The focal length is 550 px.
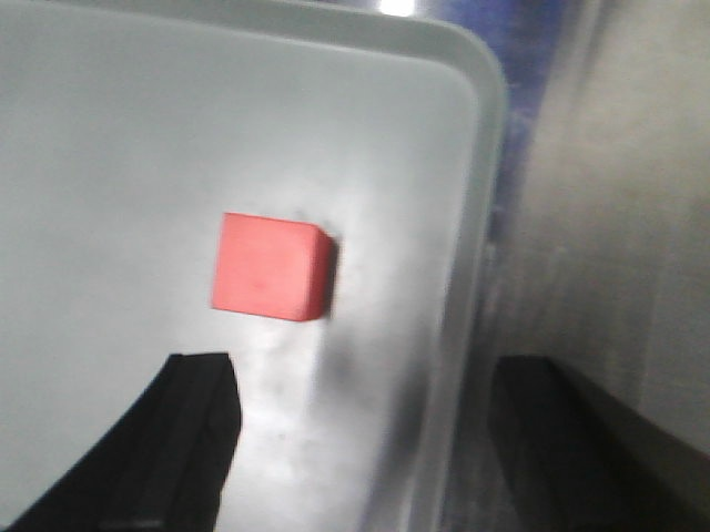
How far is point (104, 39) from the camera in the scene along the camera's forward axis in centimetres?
25.9

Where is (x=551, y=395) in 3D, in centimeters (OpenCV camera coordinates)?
(3.7, 2.7, 10.5)

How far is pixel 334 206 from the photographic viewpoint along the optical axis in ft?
0.78

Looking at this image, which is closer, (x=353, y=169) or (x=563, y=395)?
(x=563, y=395)

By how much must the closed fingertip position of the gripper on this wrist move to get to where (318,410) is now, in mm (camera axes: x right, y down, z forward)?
(-16, 37, 112)

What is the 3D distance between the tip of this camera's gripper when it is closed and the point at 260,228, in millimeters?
96

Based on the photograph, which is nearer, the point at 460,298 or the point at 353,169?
the point at 460,298

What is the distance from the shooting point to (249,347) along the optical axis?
0.779ft

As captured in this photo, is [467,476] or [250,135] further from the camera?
[250,135]

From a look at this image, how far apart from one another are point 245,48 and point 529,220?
0.474ft

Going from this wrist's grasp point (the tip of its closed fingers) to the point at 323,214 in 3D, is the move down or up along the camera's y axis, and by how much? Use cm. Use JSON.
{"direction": "up", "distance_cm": 4.5}

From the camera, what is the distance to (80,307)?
9.81 inches

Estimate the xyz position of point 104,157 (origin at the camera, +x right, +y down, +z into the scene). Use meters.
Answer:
(-0.114, -0.042, 0.254)

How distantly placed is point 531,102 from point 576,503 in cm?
17.7

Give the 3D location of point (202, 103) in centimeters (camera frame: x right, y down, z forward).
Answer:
(-6.9, -6.5, 24.9)

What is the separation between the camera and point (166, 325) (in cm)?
24.3

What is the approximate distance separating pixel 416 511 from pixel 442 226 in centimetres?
11.3

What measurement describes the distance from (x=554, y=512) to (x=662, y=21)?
0.694ft

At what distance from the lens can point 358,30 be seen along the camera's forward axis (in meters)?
0.23

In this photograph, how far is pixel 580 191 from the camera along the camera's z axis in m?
0.23

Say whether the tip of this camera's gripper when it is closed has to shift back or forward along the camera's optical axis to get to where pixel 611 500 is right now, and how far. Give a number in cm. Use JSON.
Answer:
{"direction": "back", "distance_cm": 3.3}

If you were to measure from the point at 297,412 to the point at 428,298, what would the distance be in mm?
73

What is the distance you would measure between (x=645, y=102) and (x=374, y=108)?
110 mm

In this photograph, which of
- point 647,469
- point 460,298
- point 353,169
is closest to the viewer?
point 647,469

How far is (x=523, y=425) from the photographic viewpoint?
0.368 ft

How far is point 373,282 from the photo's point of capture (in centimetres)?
23.4

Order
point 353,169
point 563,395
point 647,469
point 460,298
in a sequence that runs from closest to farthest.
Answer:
1. point 647,469
2. point 563,395
3. point 460,298
4. point 353,169
